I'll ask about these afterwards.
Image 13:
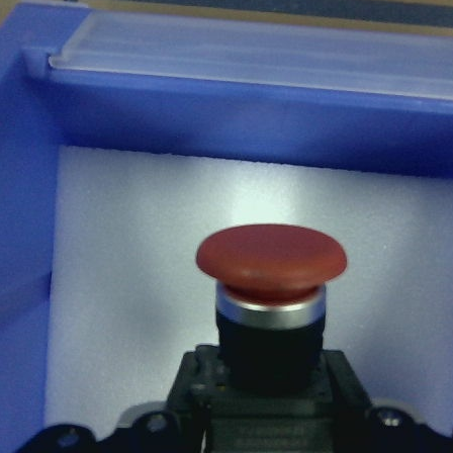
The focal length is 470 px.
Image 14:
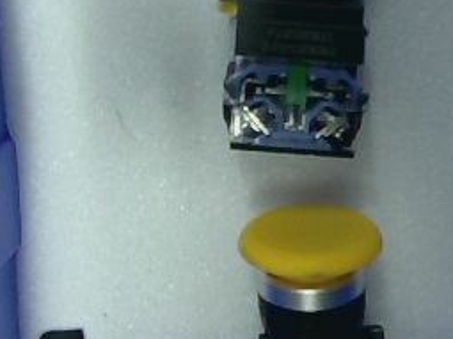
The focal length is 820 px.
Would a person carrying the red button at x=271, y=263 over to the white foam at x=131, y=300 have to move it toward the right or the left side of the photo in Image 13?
Left.

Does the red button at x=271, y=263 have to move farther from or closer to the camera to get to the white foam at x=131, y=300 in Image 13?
Farther.

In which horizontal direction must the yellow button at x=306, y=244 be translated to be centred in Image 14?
Left.

